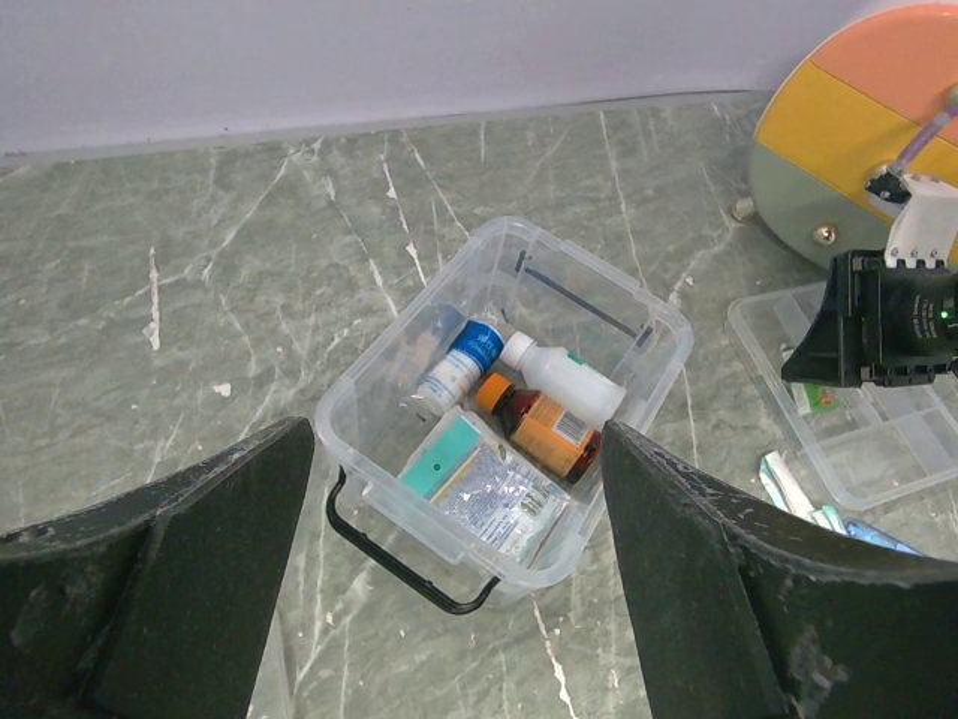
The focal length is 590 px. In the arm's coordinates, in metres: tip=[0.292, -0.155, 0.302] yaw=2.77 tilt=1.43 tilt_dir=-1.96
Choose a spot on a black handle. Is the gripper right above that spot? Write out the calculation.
Black handle: pixel (413, 580)
Where the gripper would land: (408, 615)
Error right in the picture ≈ -0.002 m
Error up in the picture ≈ 0.009 m
Picture right, in the arm's axes = (cos(yaw), sin(yaw)) = (cos(2.77), sin(2.77)) = (-0.932, 0.363)
Picture up, in the arm's axes = (-sin(yaw), cos(yaw)) = (-0.363, -0.932)
Move = error right * picture right + error up * picture up = -0.002 * (-0.932, 0.363) + 0.009 * (-0.363, -0.932) = (-0.001, -0.009) m
New position = tip + move = (0.292, -0.155) + (-0.001, -0.009) = (0.291, -0.164) m
Length of the move = sqrt((-0.001)^2 + (-0.009)^2) = 0.009 m
Lined up (within 0.02 m)? 0.009 < 0.02, so yes
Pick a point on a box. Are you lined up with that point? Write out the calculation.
Box: pixel (557, 292)
Where the gripper would land: (408, 615)
Error right in the picture ≈ 0.093 m
Error up in the picture ≈ 0.225 m
Picture right, in the arm's axes = (cos(yaw), sin(yaw)) = (cos(2.77), sin(2.77)) = (-0.932, 0.363)
Picture up, in the arm's axes = (-sin(yaw), cos(yaw)) = (-0.363, -0.932)
Move = error right * picture right + error up * picture up = 0.093 * (-0.932, 0.363) + 0.225 * (-0.363, -0.932) = (-0.168, -0.176) m
New position = tip + move = (0.292, -0.155) + (-0.168, -0.176) = (0.124, -0.331) m
Length of the move = sqrt((-0.168)^2 + (-0.176)^2) = 0.243 m
Lined up (within 0.02 m)? 0.243 >= 0.02, so no
